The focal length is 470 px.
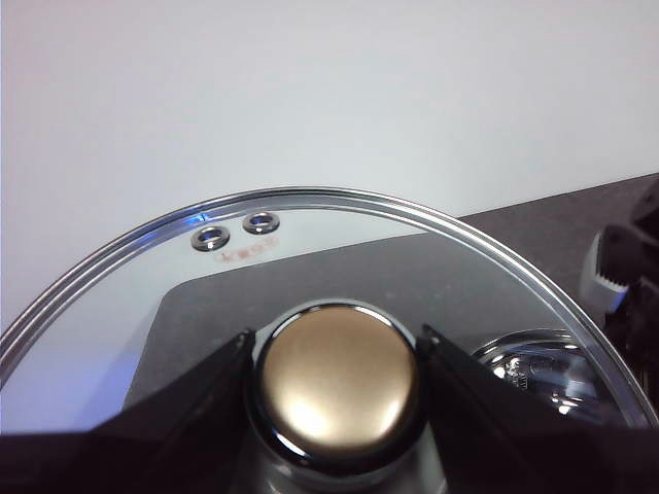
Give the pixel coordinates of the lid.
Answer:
[155,279]

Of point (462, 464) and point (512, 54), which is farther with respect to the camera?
point (512, 54)

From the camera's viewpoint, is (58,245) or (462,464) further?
(58,245)

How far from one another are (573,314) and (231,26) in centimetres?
69.7

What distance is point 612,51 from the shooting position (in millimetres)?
851

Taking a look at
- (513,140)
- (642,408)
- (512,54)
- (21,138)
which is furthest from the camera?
(513,140)

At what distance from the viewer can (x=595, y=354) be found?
19.1 cm

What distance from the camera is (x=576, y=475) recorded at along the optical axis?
0.06 meters

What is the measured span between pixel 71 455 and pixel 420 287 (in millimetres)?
631

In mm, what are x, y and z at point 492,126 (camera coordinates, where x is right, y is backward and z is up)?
(291, -879, 228)

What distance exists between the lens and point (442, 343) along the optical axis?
11.9cm

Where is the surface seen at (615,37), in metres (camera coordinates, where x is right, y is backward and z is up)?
(0.498, -0.839, 0.377)

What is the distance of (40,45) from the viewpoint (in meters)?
0.68

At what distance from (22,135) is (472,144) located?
2.522 feet

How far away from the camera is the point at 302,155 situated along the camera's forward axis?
855mm

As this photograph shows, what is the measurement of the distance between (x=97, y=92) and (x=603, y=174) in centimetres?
96.6

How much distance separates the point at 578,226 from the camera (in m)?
0.87

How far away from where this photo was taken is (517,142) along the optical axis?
0.90 meters
